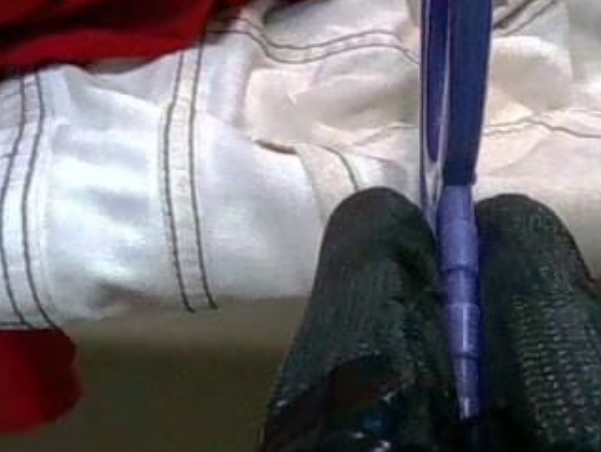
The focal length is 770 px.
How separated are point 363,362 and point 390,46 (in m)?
0.253

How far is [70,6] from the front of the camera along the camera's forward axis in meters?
0.257

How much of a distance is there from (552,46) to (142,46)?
161mm

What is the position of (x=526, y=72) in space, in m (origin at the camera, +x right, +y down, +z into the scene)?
(0.090, -0.061, 0.294)

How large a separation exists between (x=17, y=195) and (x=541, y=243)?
174 millimetres

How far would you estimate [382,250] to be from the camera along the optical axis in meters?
0.076

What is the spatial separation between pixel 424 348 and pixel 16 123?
0.702ft

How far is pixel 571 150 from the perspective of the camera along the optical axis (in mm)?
245

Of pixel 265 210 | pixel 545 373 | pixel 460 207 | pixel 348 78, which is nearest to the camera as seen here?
pixel 545 373

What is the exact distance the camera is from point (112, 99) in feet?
0.802

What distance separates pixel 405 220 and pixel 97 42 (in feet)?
0.688

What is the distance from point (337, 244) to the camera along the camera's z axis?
83 millimetres

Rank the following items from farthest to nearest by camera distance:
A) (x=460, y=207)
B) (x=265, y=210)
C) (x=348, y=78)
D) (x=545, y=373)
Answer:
(x=348, y=78) > (x=265, y=210) > (x=460, y=207) > (x=545, y=373)

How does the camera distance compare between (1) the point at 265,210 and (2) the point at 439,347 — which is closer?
(2) the point at 439,347

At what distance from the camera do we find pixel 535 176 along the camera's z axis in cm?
21.9

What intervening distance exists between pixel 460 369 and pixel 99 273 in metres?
0.154

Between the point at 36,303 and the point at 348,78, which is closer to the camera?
the point at 36,303

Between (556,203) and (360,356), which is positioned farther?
(556,203)

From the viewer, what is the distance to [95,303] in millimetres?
211

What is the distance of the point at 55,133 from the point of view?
0.782 ft

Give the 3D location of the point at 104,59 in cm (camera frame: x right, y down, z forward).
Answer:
(-6.8, -5.9, 27.4)

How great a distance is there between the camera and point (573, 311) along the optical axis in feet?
0.215

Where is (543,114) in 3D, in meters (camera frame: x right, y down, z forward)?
(0.095, -0.044, 0.289)
